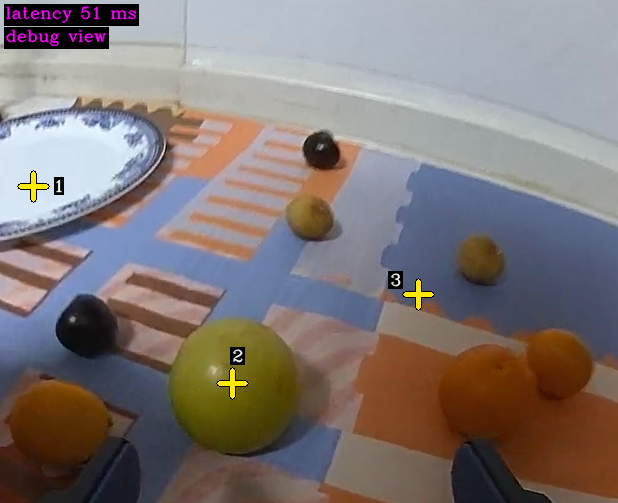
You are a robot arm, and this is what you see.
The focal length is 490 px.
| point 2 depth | 15.5 centimeters |
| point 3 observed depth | 26.1 centimeters |
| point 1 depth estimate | 31.7 centimeters |
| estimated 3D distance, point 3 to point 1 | 27.3 centimeters |
